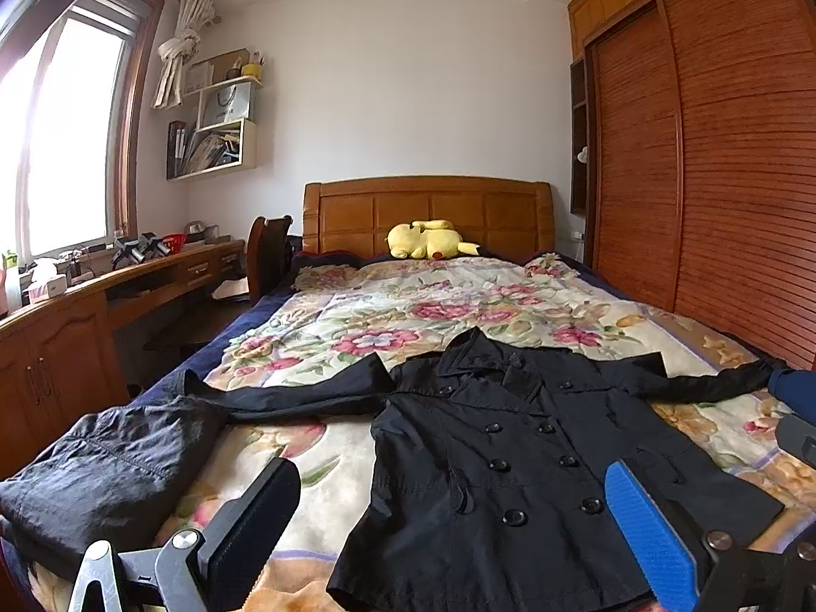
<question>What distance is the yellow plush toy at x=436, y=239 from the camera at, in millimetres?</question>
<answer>1776mm</answer>
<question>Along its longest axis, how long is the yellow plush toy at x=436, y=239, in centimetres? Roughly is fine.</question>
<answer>37cm</answer>
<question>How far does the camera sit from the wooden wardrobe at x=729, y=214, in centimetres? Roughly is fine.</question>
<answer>82cm</answer>
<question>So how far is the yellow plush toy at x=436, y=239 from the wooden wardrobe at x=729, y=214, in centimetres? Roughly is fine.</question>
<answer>135cm</answer>
